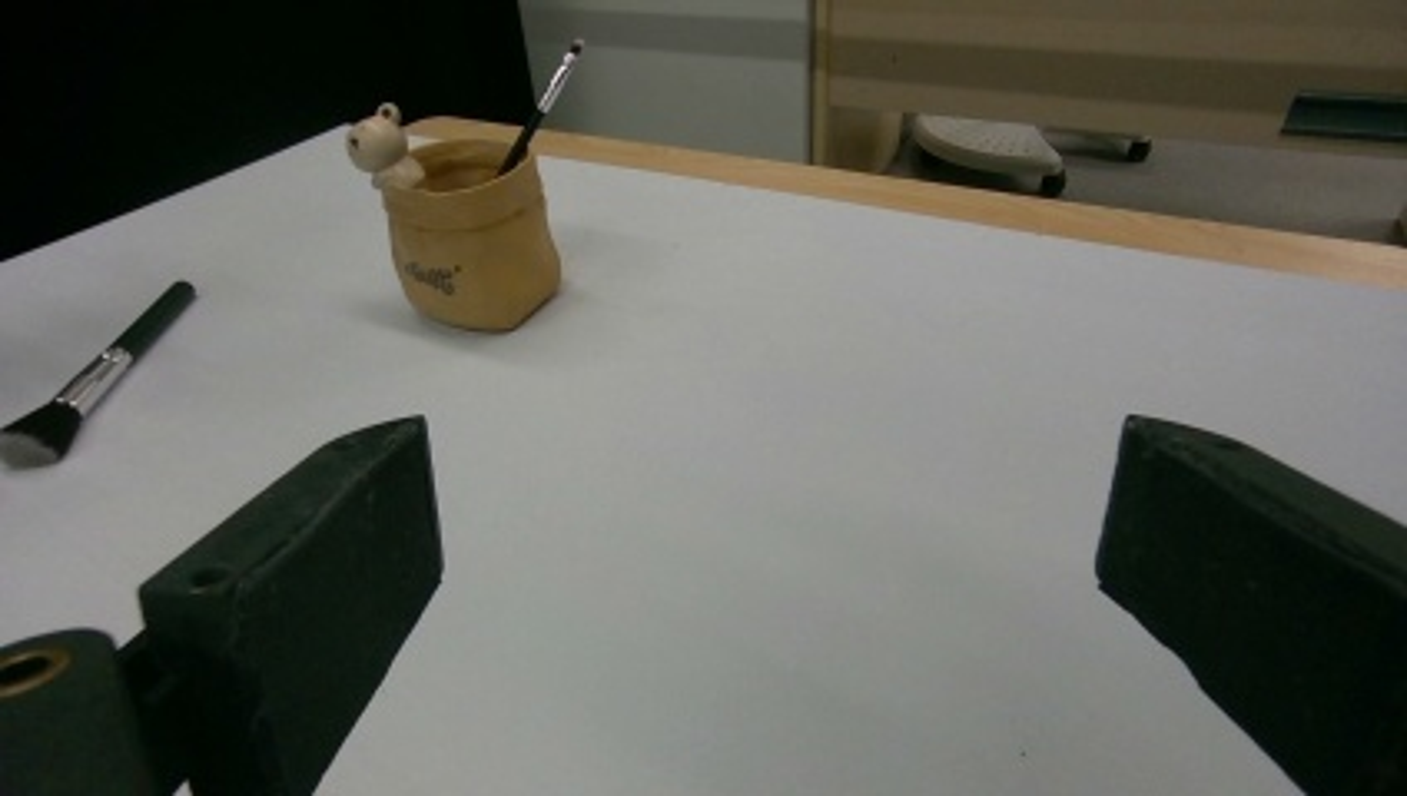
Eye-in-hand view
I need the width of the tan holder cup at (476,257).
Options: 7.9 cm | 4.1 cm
7.9 cm

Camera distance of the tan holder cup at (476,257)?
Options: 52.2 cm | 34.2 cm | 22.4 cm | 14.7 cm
34.2 cm

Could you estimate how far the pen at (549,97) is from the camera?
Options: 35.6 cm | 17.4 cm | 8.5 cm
35.6 cm

